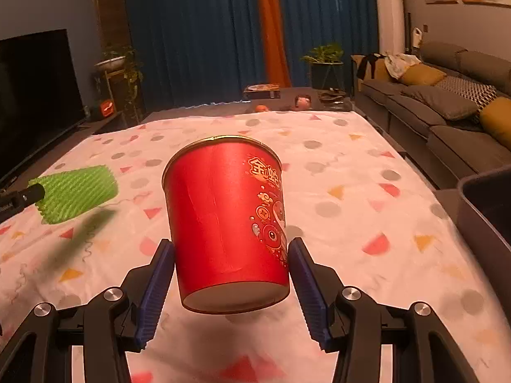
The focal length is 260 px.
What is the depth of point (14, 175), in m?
1.18
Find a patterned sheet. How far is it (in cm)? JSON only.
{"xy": [242, 379], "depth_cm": 14.2}
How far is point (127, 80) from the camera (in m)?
2.11
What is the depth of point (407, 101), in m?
1.48
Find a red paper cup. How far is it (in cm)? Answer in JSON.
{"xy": [222, 184], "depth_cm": 12.0}
